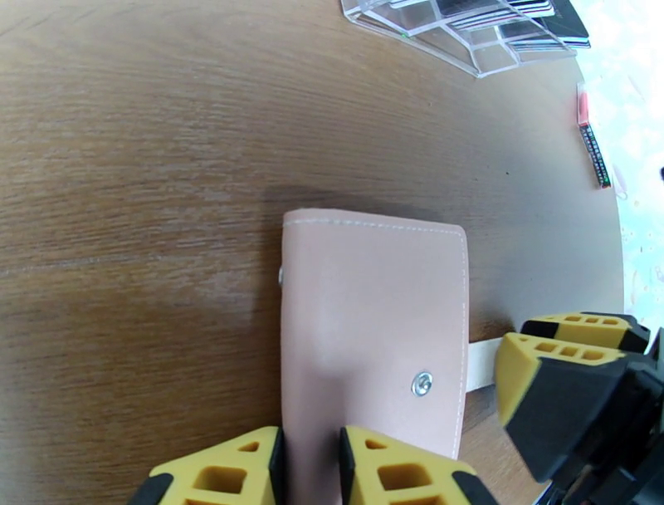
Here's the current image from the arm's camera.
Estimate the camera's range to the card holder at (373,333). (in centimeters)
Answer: 8.9cm.
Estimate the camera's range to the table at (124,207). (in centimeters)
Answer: 7.5cm.
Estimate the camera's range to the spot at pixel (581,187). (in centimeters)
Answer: 24.0cm.
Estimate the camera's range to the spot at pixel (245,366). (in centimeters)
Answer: 8.8cm.
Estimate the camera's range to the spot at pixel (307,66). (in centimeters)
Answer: 10.3cm.
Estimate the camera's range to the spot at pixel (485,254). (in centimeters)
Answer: 14.3cm.
